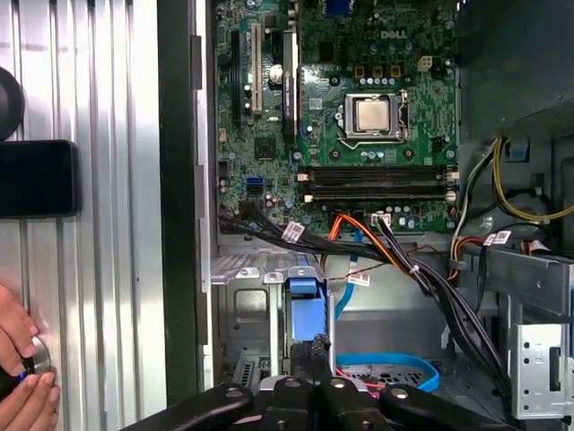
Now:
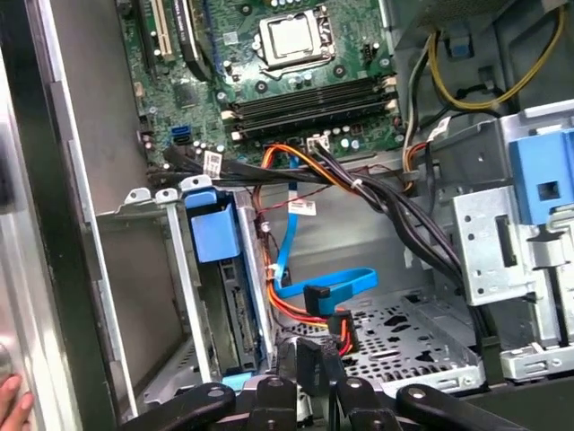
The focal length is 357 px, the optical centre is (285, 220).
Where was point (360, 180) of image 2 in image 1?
[417, 267]
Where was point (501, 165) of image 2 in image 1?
[561, 303]
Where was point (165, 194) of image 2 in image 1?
[272, 276]
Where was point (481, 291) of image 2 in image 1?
[526, 407]
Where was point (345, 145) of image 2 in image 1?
[402, 222]
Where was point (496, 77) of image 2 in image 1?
[545, 185]
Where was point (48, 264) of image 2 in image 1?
[165, 325]
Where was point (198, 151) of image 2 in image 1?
[269, 204]
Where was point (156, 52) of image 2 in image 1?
[246, 105]
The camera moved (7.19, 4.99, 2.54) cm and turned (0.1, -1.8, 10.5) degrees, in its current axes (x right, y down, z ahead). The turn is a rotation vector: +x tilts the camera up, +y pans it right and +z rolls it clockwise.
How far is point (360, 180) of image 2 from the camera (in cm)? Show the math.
Same point in image 1: (417, 267)
Lens distortion: small
Corrected for the turn = (417, 267) rotated by (-0.1, 1.8, -10.5) degrees = (436, 242)
Shift in x = 436 - 360 = 76 px
Pixels from centre = 436 - 285 = 151 px
Depth = (focal length × move right - pixels from centre × move ahead) / shift = (357 × 7.19 - 151 × 2.54) / 76 = (2566.83 - 383.54) / 76 = 2183.29 / 76 = 28.7 cm
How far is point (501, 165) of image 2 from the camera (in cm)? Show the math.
Same point in image 1: (561, 303)
Lens distortion: small
Corrected for the turn = (561, 303) rotated by (-0.1, 1.8, -10.5) degrees = (590, 252)
Shift in x = 590 - 501 = 89 px
Pixels from centre = 590 - 285 = 305 px
Depth = (focal length × move right - pixels from centre × move ahead) / shift = (357 × 7.19 - 305 × 2.54) / 89 = (2566.83 - 774.7) / 89 = 1792.13 / 89 = 20.1 cm
